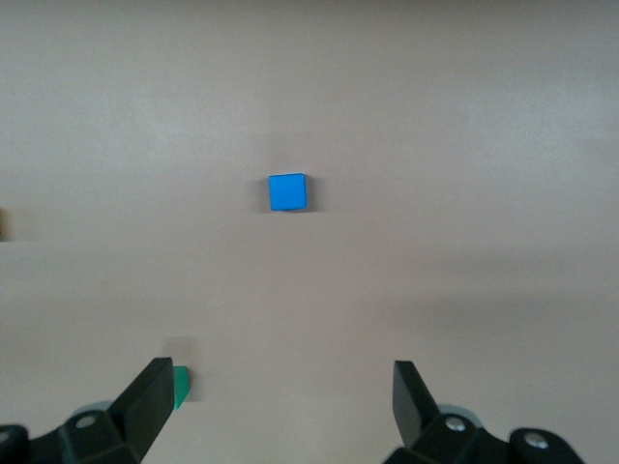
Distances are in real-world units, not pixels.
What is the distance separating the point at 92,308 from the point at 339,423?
45.4cm

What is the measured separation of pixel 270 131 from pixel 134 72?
0.219 metres

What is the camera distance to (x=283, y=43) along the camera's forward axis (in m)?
0.537

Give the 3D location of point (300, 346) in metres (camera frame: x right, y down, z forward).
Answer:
(-0.019, 0.184, 0.608)

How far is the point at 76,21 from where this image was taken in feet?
1.780

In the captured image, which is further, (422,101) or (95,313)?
(95,313)

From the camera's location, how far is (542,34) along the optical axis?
1.714ft

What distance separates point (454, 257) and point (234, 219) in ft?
1.130

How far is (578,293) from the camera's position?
1.897 ft

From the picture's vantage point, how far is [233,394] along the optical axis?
626 millimetres

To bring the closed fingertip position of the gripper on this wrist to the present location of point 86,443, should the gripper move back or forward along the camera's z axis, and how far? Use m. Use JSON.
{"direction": "back", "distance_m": 0.066}

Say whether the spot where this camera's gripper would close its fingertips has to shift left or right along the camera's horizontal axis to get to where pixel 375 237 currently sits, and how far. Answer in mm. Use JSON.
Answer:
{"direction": "right", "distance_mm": 109}

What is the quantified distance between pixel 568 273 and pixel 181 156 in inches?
24.48

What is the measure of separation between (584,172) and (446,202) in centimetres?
20.7

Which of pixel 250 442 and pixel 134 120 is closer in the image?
pixel 134 120

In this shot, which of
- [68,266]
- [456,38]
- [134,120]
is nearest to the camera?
[456,38]

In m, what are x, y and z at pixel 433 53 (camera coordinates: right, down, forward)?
(0.174, -0.258, 0.532)

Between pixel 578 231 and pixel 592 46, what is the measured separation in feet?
0.864

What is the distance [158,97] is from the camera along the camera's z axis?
556 millimetres

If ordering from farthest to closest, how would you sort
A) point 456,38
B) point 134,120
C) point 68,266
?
point 68,266 → point 134,120 → point 456,38

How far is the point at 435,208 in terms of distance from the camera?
22.30 inches

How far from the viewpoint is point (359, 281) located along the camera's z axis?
58.8 cm

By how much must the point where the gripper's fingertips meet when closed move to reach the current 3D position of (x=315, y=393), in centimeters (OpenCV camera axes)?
(1.7, 20.7, 45.7)

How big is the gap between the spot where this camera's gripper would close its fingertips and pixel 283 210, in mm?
391

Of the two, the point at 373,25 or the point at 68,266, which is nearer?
the point at 373,25

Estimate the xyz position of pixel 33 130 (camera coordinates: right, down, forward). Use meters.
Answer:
(-0.429, -0.158, 0.571)

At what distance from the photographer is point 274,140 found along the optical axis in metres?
0.560
